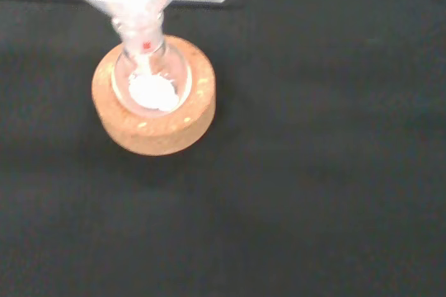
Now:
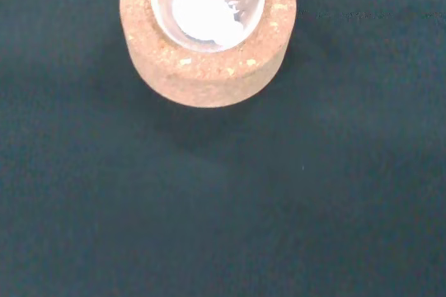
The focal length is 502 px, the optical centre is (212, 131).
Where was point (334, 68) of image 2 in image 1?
[249, 116]
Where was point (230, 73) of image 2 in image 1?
[173, 129]
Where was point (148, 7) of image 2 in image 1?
[112, 92]
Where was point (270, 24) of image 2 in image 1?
[198, 92]
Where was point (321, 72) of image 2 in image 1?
[240, 120]
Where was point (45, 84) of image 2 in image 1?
[44, 155]
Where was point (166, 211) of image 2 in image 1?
[142, 231]
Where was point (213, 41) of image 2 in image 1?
[159, 109]
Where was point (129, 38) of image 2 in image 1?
[101, 114]
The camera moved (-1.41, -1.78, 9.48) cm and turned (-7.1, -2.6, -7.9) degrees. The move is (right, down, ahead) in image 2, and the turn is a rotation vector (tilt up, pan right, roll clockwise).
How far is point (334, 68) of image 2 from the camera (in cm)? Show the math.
In image 1: (249, 116)
Lens distortion: small
Corrected for the turn = (249, 116) rotated by (7.1, 2.6, 7.9) degrees = (279, 60)
Shift in x = 279 - 334 = -55 px
Pixels from centre = 279 - 212 = 67 px
Depth = (focal length × move right - pixels from centre × move ahead) / shift = (502 × (-1.41) - 67 × 9.48) / (-55) = (-707.82 - 635.16) / (-55) = -1342.98 / (-55) = 24.4 cm
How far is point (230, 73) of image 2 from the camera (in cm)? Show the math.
In image 1: (173, 129)
Lens distortion: small
Corrected for the turn = (173, 129) rotated by (7.1, 2.6, 7.9) degrees = (201, 63)
Shift in x = 201 - 230 = -29 px
Pixels from centre = 201 - 212 = -11 px
Depth = (focal length × move right - pixels from centre × move ahead) / shift = (502 × (-1.41) - (-11) × 9.48) / (-29) = (-707.82 - (-104.28)) / (-29) = -603.54 / (-29) = 20.8 cm
